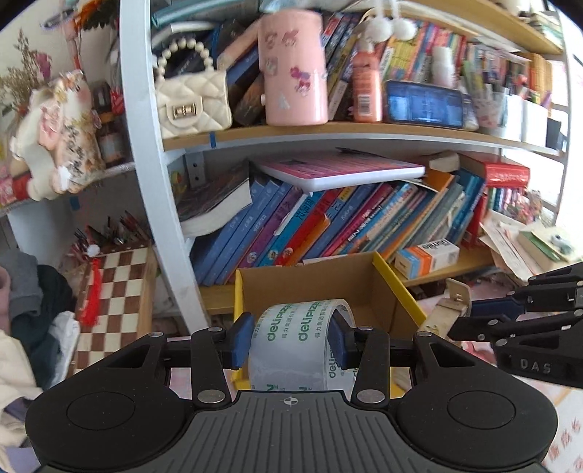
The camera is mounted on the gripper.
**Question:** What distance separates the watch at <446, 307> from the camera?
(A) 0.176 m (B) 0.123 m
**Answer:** (A) 0.176 m

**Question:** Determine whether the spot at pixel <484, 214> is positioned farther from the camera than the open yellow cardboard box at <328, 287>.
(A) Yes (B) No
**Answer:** (A) Yes

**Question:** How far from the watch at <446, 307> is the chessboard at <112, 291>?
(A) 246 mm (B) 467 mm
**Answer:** (B) 467 mm

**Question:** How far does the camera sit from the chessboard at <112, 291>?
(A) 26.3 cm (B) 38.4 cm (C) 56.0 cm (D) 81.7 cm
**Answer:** (B) 38.4 cm

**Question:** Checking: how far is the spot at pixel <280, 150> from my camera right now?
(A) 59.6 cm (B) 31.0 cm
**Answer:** (A) 59.6 cm

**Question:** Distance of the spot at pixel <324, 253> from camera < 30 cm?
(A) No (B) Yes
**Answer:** (A) No

